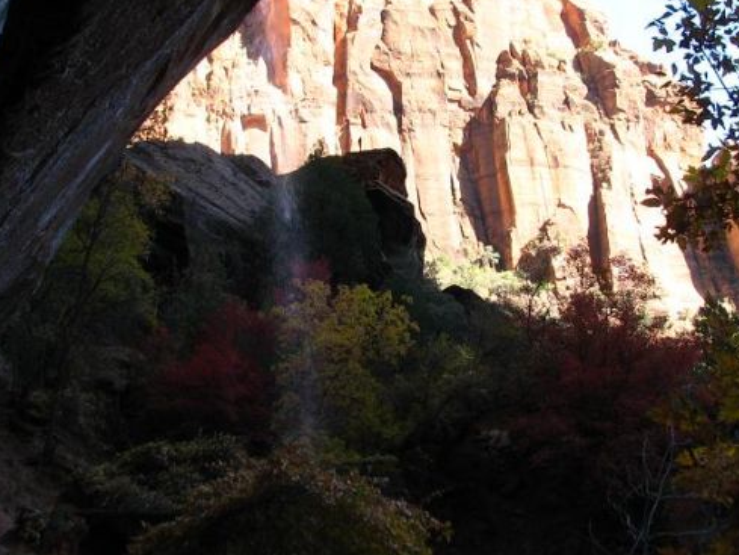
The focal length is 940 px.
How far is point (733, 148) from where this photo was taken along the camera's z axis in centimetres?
541

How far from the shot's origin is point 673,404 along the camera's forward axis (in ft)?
16.3

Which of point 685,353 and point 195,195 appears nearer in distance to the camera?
point 685,353

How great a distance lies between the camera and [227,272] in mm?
30594

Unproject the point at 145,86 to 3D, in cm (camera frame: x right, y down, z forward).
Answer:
(-203, -173, 843)

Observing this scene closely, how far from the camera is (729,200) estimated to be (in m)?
5.50

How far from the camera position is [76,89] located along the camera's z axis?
247 inches

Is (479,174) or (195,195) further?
(479,174)

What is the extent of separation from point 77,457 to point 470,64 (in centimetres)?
5800

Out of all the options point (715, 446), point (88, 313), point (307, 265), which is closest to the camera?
point (715, 446)

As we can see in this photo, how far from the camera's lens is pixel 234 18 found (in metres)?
11.0

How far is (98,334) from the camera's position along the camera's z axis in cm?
2508

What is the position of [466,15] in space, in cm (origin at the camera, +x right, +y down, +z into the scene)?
(770, -2087, 7459)

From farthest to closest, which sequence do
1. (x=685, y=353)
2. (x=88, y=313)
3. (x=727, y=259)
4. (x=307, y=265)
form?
(x=727, y=259) > (x=307, y=265) > (x=88, y=313) > (x=685, y=353)

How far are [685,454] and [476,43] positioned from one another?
234 ft

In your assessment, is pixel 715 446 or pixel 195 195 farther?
pixel 195 195

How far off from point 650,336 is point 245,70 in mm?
47878

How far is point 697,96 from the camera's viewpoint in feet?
18.2

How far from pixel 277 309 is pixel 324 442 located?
18.8 feet

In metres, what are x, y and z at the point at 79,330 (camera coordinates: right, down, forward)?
(-7.26, 1.32, 23.38)

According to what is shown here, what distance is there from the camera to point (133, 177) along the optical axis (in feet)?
84.6

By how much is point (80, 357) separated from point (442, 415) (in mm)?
8983

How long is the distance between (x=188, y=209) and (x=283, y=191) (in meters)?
5.89
